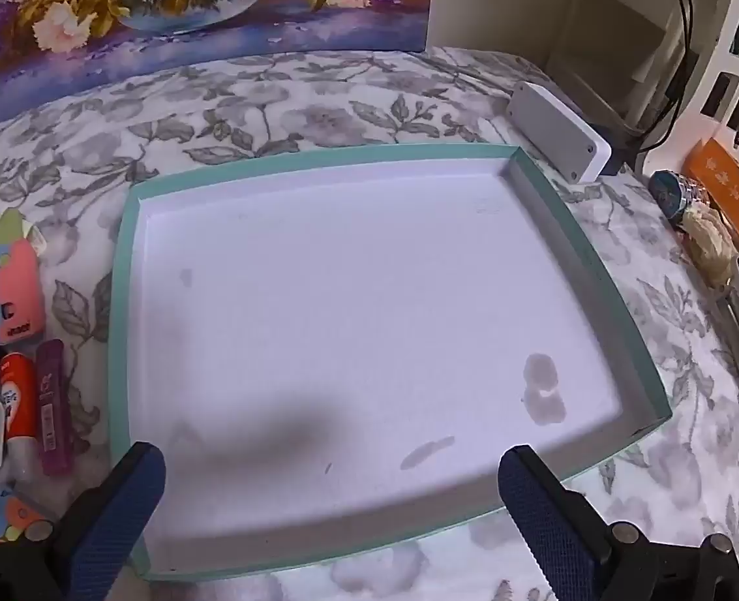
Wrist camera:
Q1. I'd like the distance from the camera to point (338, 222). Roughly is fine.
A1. 261 mm

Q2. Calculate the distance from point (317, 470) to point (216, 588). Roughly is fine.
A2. 78 mm

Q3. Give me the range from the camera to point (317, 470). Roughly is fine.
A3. 177 mm

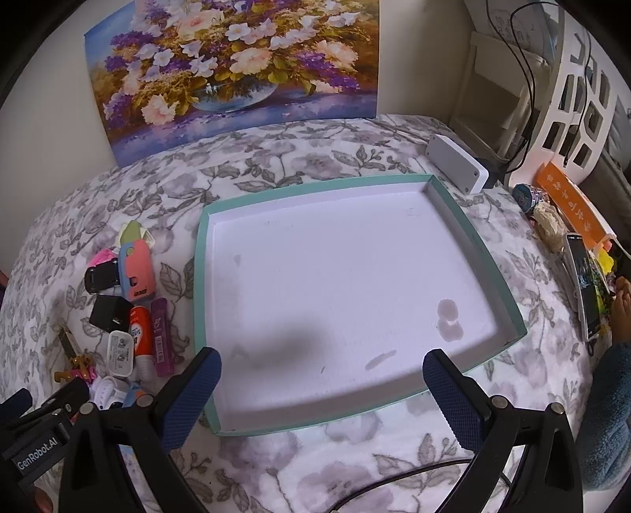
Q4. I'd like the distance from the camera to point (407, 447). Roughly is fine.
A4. 156 mm

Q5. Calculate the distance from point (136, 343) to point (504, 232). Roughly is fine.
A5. 476 mm

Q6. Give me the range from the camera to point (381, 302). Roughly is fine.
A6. 220 mm

